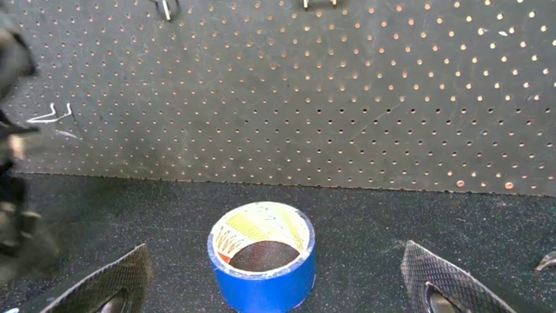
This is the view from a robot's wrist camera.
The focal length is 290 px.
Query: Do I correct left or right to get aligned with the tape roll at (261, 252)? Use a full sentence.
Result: To grasp the tape roll at (261, 252), the jaws have to slide left.
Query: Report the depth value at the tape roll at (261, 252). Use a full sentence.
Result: Looking through the camera, the tape roll at (261, 252) is about 29.0 centimetres away.
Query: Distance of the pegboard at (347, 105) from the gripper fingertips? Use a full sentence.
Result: The straight-line distance between the gripper tips and the pegboard at (347, 105) is 25.4 centimetres.
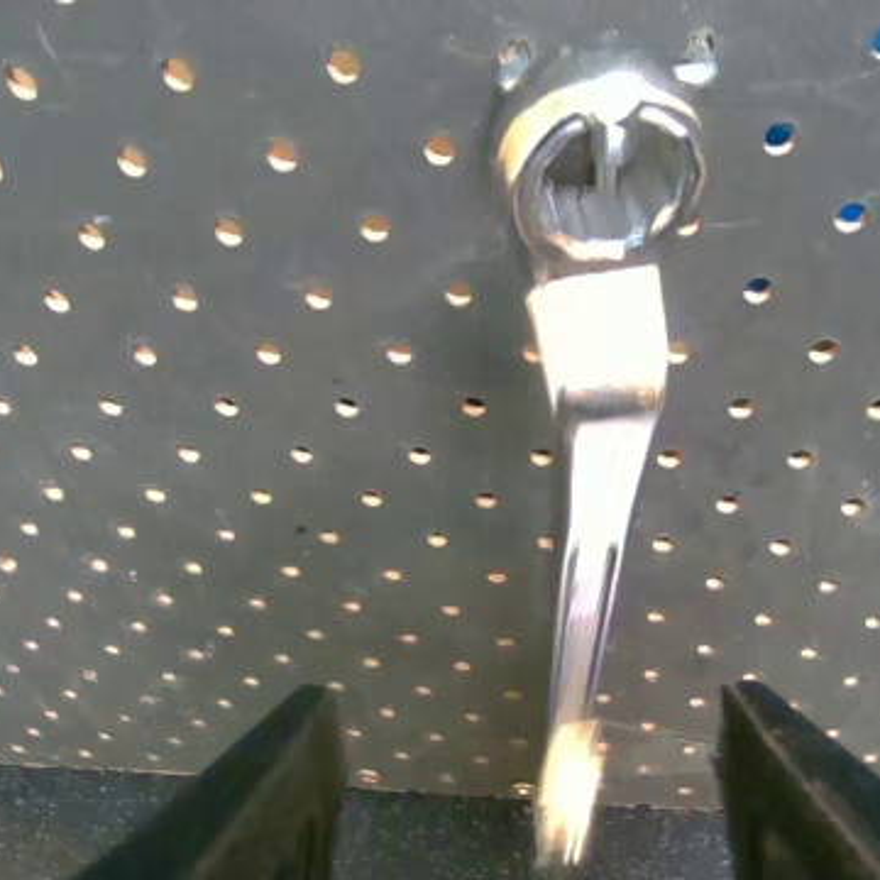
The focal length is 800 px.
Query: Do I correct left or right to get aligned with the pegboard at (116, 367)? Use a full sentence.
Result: To grasp the pegboard at (116, 367), the jaws have to slide left.
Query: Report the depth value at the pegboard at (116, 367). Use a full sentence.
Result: Looking through the camera, the pegboard at (116, 367) is about 15.9 centimetres away.
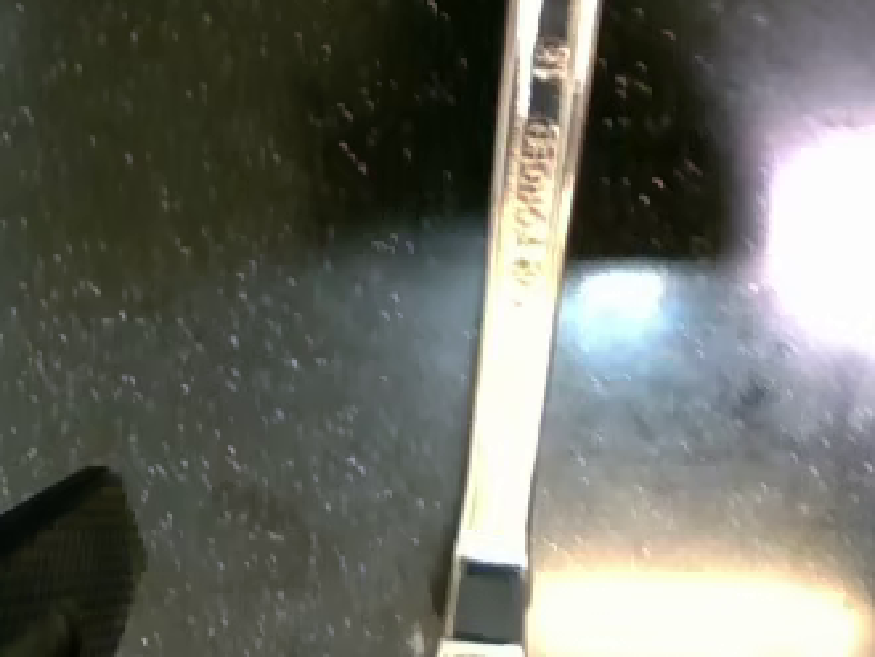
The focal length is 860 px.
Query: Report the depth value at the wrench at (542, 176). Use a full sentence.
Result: Looking through the camera, the wrench at (542, 176) is about 12.9 centimetres away.
